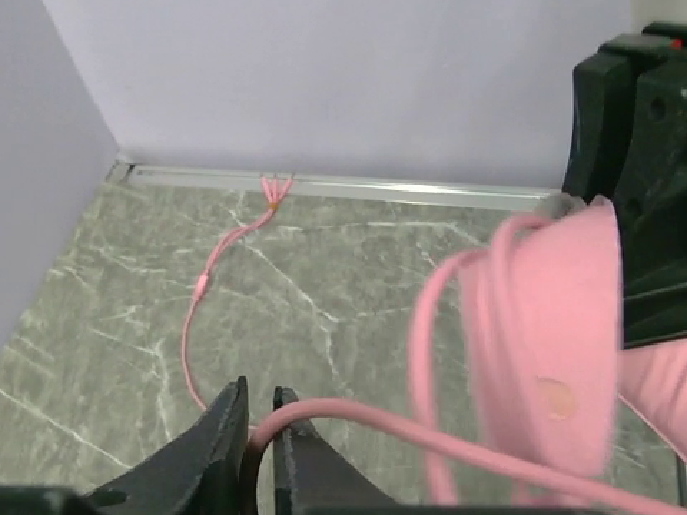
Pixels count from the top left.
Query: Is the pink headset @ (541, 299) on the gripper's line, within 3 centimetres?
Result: No
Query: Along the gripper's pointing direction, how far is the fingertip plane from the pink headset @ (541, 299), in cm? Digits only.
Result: 1.8
